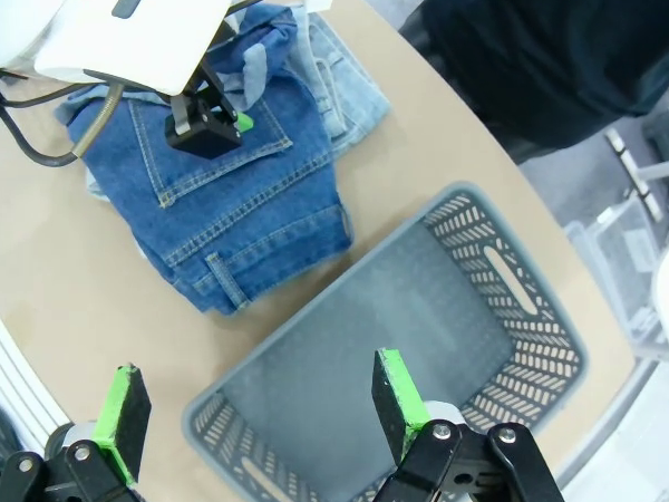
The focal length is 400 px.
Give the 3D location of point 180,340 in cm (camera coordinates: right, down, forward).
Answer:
(-16.0, 9.2, 39.3)

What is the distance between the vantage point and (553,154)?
57.36 inches

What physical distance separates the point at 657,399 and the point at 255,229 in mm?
1838

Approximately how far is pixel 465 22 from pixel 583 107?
7.70 inches

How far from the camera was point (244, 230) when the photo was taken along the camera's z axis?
0.364 metres

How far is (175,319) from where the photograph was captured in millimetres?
394

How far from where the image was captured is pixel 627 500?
0.985m

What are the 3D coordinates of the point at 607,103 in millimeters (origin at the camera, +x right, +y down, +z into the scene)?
(350, -194, 414)

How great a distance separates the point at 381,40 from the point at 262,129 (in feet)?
0.664

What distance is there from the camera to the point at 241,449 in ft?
1.062

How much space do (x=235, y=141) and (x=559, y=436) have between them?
20.12 inches

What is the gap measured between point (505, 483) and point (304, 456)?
358 mm

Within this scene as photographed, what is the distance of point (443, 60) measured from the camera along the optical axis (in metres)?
0.563

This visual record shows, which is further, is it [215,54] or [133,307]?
[133,307]

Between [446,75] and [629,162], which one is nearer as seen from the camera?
[446,75]

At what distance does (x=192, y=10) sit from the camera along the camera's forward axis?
0.127m

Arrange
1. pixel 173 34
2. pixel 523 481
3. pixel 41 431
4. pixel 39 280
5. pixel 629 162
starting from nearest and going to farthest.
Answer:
1. pixel 523 481
2. pixel 173 34
3. pixel 39 280
4. pixel 41 431
5. pixel 629 162

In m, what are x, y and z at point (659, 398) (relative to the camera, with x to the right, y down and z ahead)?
(1.406, 0.621, 1.255)

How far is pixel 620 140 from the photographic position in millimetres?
1485

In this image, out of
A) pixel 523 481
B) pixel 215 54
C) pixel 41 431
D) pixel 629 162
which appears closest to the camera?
pixel 523 481

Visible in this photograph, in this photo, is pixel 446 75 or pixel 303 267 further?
pixel 446 75

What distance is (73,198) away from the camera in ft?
1.274

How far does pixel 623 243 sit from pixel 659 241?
33.8cm
